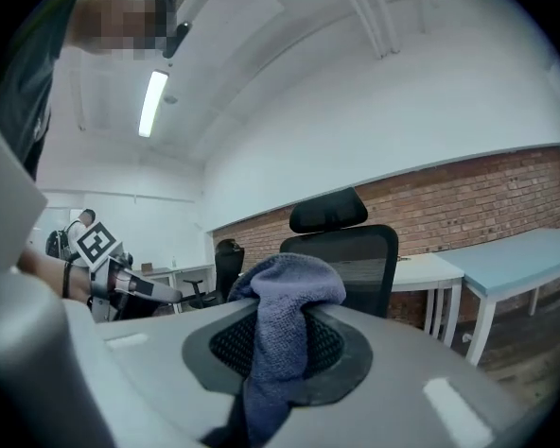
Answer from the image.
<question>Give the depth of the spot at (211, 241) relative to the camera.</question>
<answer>9.6 ft</answer>
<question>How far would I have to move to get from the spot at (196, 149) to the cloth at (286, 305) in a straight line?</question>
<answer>11.4 ft</answer>
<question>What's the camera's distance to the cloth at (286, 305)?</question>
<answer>0.3 ft</answer>
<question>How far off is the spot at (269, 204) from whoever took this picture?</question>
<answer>5.6 ft</answer>
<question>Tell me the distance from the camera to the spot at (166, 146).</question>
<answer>7.5 ft</answer>
